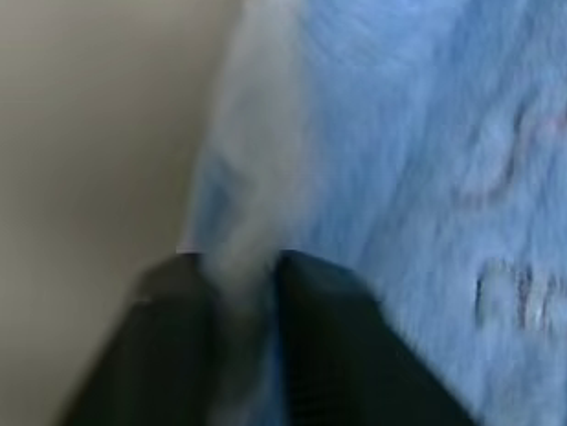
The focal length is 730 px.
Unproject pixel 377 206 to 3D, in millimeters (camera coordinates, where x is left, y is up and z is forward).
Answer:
(-14, 1, 119)

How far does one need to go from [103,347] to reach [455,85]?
0.081 metres

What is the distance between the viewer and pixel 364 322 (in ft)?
0.259

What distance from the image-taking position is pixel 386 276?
116 millimetres

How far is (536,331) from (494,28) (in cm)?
5.3

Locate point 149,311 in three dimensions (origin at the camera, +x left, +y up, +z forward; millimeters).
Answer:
(14, -10, 75)

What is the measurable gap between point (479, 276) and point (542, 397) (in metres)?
0.020

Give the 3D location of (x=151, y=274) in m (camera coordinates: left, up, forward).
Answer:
(0.016, -0.007, 0.084)

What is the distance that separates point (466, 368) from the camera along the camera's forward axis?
11.4 centimetres

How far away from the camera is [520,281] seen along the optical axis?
0.392ft

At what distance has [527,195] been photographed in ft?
0.411

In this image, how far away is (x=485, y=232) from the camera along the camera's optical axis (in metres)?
0.122

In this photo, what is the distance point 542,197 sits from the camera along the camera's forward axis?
12.6 cm

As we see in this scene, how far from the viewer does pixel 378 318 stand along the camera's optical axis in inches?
3.18

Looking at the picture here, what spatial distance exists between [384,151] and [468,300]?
27 millimetres

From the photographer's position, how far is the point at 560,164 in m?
0.129
